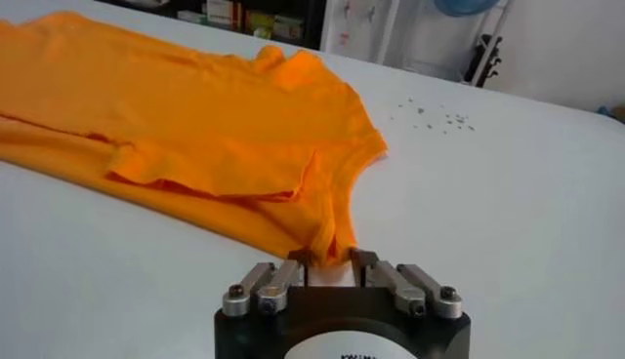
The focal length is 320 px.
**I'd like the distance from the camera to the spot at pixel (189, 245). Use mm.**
227mm

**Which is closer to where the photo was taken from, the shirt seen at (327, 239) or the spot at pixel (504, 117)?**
The shirt seen at (327, 239)

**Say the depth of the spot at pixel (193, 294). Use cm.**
20.0cm

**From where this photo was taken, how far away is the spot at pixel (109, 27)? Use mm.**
498mm

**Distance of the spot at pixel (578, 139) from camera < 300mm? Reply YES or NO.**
NO

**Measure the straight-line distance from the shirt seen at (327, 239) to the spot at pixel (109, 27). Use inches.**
19.7in

